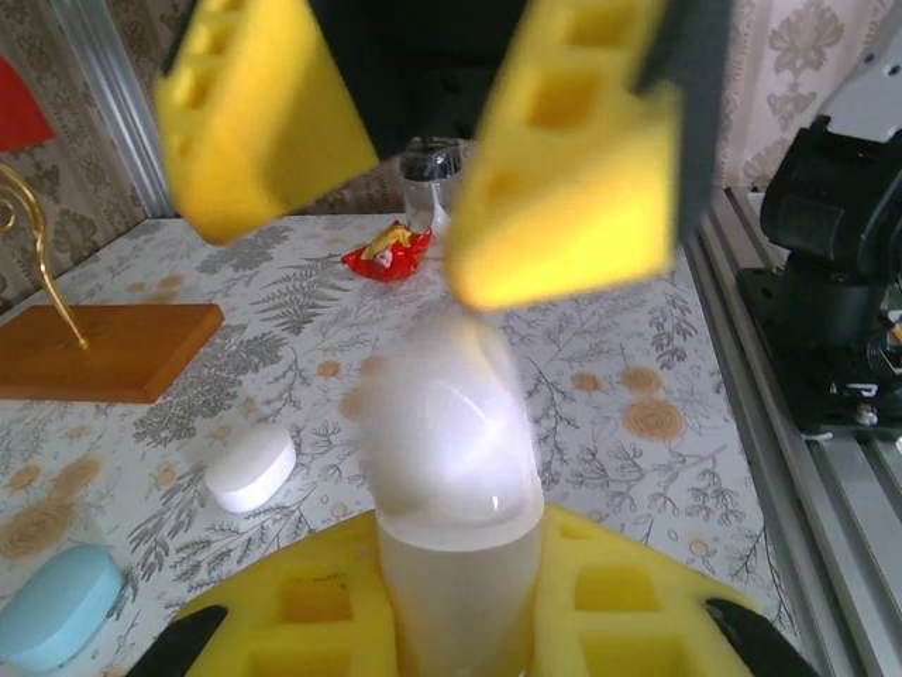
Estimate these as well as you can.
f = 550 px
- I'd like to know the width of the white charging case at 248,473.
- 3.9 centimeters
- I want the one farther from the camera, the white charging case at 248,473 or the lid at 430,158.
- the lid
